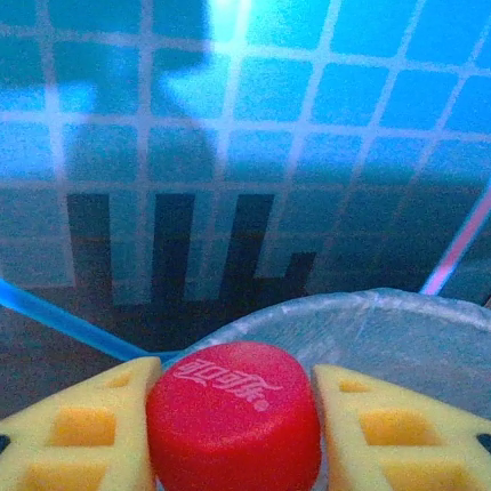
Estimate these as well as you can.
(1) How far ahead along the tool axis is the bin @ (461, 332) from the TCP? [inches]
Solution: It's 3.8 inches.
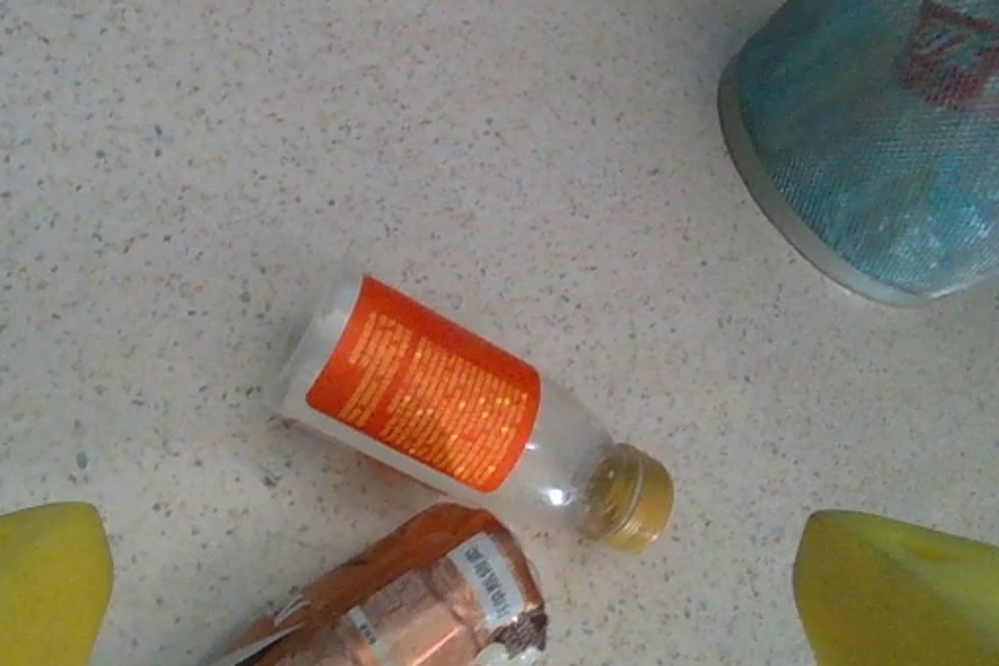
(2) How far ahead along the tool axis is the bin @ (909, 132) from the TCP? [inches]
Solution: It's 12.2 inches.
